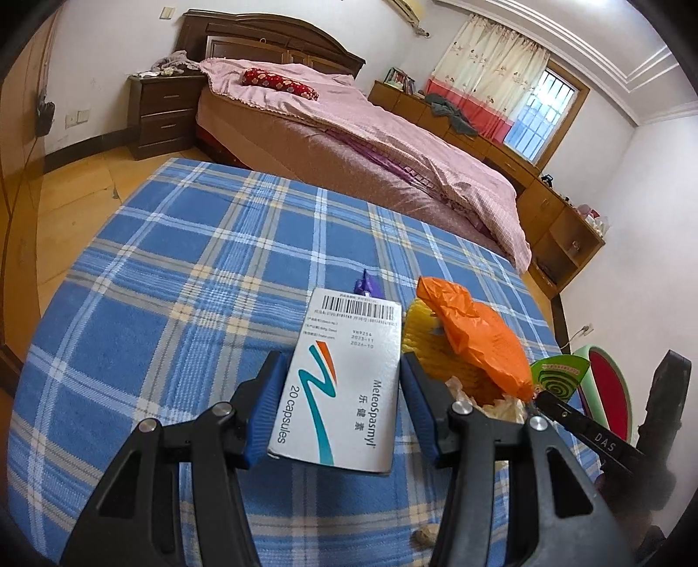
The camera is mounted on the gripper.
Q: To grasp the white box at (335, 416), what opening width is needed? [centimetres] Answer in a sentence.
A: I'd put it at 4.6 centimeters.
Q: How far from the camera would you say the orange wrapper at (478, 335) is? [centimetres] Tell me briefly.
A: Around 15.5 centimeters.
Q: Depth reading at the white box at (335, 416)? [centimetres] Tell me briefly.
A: Depth: 9.7 centimeters.
